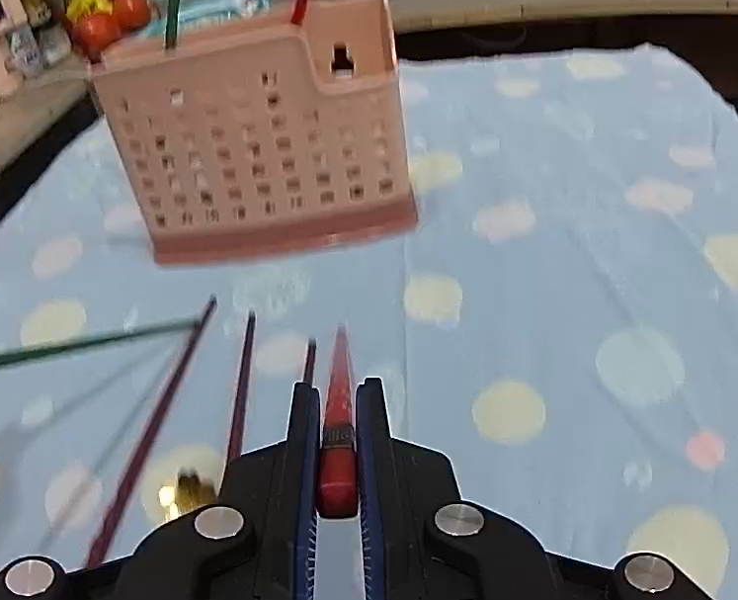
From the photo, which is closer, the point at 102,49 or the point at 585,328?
the point at 585,328

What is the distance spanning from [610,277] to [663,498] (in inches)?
5.60

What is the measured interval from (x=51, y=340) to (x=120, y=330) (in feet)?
0.176

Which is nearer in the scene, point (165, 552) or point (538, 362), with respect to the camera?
point (165, 552)

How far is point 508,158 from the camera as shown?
0.450 metres

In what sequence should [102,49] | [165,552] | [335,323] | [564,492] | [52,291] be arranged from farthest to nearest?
[102,49], [52,291], [335,323], [564,492], [165,552]

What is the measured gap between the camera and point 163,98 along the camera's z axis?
0.336m

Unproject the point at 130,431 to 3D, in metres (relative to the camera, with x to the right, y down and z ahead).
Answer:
(-0.127, 0.072, 0.308)

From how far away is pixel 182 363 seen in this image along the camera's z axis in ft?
1.119

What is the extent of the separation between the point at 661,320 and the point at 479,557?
27.2 cm

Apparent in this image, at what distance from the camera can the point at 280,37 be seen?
31.3 cm

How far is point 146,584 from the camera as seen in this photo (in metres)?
0.062

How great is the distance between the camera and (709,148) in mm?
417

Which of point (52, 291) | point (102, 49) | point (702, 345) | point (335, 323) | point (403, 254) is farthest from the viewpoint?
point (102, 49)

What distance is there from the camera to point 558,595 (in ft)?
0.205

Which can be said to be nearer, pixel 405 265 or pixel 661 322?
pixel 661 322

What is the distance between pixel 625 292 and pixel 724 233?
0.093 metres

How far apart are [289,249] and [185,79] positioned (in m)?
0.131

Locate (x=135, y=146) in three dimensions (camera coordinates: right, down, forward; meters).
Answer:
(-0.149, -0.096, 0.363)

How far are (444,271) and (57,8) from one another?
1.064 metres

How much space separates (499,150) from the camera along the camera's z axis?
460 mm

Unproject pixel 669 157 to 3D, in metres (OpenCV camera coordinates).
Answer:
(0.230, -0.104, 0.417)

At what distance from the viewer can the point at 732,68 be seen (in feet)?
2.578
